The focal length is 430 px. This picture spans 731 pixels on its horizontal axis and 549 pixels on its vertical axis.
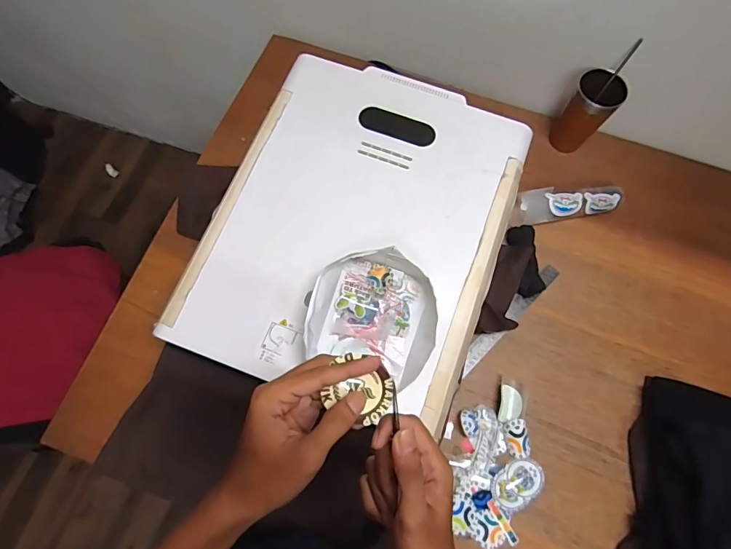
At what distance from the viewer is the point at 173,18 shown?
1699mm

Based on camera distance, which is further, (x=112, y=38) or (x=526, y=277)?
(x=112, y=38)

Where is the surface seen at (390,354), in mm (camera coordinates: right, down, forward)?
(32, 104, 554)

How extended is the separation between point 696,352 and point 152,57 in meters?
2.018

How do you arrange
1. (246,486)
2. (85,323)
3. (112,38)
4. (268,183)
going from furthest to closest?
1. (112,38)
2. (85,323)
3. (268,183)
4. (246,486)

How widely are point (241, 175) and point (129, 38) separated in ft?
4.904

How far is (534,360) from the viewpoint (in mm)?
727

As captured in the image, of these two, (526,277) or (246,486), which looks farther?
(526,277)

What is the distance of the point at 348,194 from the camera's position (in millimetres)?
637

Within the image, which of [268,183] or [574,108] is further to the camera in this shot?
[574,108]

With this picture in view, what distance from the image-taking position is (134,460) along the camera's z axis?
642 millimetres

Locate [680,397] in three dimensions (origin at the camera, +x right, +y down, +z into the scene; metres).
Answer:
(0.463, 0.181, 0.624)

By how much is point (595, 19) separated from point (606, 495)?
764 millimetres

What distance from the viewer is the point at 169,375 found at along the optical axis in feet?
2.091

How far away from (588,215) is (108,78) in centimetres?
188.1

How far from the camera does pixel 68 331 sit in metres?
1.008

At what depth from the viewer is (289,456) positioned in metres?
0.311

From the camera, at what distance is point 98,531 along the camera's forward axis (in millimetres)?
1306

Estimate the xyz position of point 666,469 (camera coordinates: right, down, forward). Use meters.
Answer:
(0.441, 0.286, 0.622)

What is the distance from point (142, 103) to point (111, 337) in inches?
57.60

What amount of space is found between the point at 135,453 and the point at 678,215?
1.035 metres

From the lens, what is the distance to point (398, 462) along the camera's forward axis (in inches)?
13.08

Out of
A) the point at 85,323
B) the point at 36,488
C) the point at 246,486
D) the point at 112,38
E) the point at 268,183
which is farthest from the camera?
the point at 112,38
